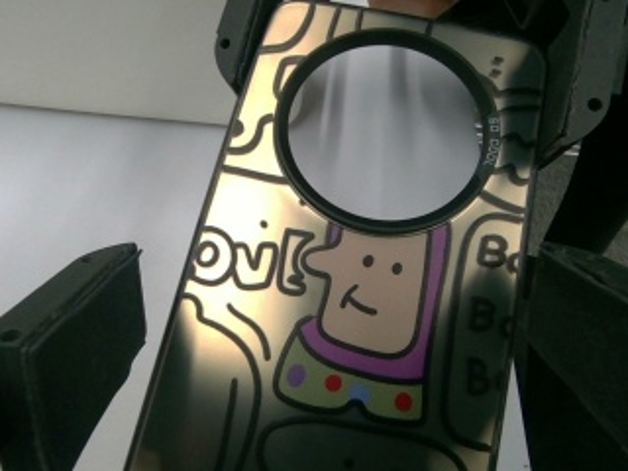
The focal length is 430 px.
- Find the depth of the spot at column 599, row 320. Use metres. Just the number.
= 0.067
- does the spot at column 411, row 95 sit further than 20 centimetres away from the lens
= No.
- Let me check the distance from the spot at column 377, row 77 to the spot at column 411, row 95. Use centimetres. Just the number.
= 1.0
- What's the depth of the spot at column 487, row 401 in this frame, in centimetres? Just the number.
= 9.6
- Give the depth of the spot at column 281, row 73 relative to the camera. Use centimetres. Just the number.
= 11.2
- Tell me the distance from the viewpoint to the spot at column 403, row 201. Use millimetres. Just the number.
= 106
